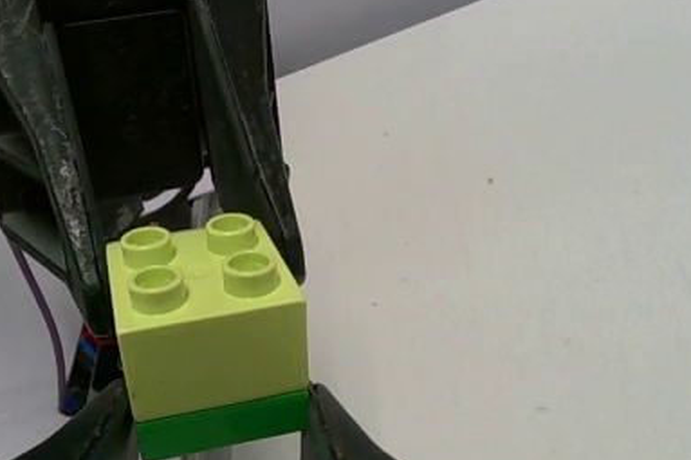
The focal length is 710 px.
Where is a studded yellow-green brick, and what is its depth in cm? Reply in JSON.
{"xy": [206, 298], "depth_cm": 11.8}
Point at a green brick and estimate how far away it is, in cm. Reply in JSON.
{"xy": [278, 415], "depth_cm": 12.7}
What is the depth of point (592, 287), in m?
0.44
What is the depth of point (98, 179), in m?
0.20
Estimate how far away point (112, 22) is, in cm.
18.4
